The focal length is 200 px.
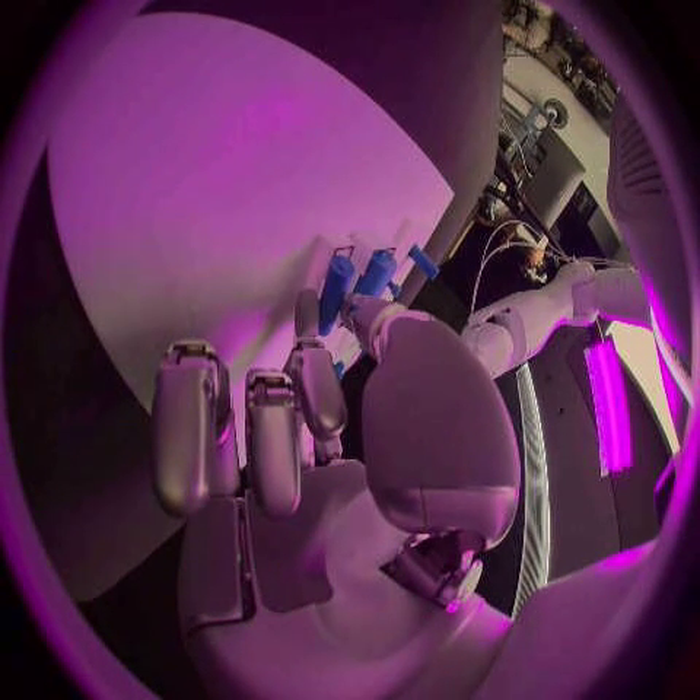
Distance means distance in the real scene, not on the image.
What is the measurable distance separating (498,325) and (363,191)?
13.26 inches

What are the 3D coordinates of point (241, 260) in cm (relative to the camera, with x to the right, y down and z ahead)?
(-4.7, -3.2, 7.7)

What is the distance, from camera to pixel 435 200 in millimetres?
209

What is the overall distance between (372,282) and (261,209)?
90 millimetres

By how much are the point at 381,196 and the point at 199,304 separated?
128 millimetres

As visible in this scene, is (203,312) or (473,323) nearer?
(203,312)

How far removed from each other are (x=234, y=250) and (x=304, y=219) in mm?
38

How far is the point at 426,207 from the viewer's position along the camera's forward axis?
20.3cm

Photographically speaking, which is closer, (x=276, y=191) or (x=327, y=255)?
(x=276, y=191)

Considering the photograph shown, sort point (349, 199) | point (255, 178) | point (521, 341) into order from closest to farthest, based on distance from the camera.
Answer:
point (255, 178) < point (349, 199) < point (521, 341)

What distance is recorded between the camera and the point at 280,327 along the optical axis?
0.14 m

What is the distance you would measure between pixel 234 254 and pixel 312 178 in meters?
0.04

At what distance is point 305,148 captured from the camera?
0.06 meters

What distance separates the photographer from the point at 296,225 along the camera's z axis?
0.09 m

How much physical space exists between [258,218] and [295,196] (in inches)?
0.75

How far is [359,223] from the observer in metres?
0.13

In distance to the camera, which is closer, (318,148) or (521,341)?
(318,148)

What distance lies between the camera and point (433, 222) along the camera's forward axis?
25.9 centimetres

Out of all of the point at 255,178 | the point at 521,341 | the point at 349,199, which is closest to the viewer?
the point at 255,178

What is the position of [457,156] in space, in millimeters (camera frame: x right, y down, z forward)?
(135, -187, 173)

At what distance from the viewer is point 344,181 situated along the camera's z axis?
0.09 metres

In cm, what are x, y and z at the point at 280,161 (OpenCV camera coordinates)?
(-2.5, -5.8, 6.1)

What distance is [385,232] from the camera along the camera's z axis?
16.7 cm
